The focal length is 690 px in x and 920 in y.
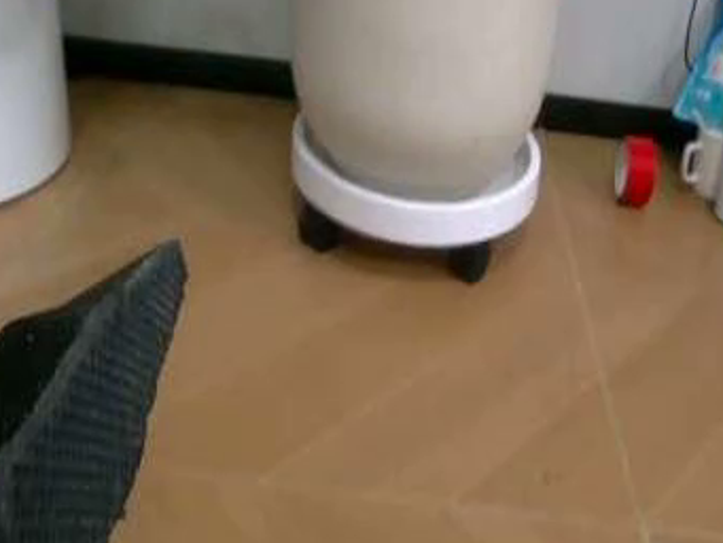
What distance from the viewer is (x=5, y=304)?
0.931 meters

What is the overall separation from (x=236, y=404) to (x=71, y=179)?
1.768 ft

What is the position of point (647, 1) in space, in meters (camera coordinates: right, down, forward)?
(0.580, -0.409, 1.336)

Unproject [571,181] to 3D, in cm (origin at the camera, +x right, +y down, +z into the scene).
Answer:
(40.3, -12.9, 128.3)

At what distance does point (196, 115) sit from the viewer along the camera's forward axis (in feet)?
4.529

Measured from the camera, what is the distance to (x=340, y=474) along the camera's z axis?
2.487 feet

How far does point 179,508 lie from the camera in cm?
72.0

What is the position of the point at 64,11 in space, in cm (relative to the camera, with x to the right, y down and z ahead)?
(-61.8, -40.8, 146.4)

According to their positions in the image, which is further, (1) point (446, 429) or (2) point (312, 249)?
(2) point (312, 249)

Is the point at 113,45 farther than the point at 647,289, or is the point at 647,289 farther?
the point at 113,45

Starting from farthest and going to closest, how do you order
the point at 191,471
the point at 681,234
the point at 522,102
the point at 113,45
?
the point at 113,45
the point at 681,234
the point at 522,102
the point at 191,471

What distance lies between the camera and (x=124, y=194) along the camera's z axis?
1.153m

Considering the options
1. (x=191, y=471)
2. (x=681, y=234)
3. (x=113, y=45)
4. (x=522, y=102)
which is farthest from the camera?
(x=113, y=45)

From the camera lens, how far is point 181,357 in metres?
0.878

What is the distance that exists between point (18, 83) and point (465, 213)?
2.266ft

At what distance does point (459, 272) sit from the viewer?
1030mm

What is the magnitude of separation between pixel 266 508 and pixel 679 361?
1.908ft

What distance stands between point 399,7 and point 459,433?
15.56 inches

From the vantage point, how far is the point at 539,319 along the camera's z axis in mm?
972

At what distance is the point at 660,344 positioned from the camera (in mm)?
950

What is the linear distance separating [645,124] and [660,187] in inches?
7.03

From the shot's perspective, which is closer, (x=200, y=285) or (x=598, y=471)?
(x=598, y=471)

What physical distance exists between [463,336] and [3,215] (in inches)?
28.19
